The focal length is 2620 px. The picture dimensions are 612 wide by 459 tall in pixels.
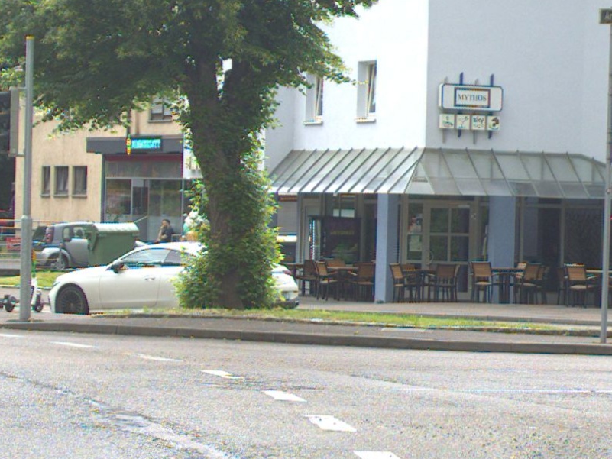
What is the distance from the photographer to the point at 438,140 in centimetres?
5678

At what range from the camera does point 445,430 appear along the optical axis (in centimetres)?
1886

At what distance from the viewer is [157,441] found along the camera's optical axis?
17.4 m

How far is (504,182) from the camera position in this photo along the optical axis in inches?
2209

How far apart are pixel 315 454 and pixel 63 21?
22.9 metres

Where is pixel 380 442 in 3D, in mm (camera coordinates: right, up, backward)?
(505, -1429, -17652)

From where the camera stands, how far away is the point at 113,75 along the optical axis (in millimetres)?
38371

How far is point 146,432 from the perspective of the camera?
17978 millimetres

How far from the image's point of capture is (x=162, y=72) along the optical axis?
3842 centimetres

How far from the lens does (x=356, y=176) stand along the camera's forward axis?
2301 inches

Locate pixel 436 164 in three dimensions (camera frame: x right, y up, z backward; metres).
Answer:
(2.80, 1.39, -56.06)

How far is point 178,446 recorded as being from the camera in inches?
662

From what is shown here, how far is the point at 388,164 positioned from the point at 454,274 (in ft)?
14.0

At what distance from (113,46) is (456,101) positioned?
764 inches

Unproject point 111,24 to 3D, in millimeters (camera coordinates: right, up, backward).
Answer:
(-2794, 2927, -37800)
